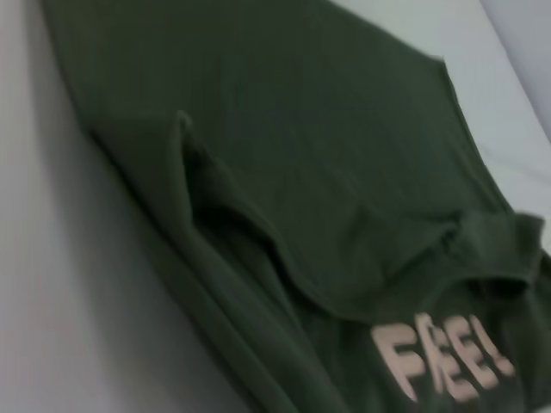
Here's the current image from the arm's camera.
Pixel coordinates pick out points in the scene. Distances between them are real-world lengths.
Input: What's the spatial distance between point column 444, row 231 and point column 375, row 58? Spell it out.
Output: Twenty centimetres.
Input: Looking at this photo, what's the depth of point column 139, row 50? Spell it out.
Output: Thirty-one centimetres.
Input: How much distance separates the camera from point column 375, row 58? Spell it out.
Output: Fifty-four centimetres.
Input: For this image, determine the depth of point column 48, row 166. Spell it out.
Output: Twenty-four centimetres.
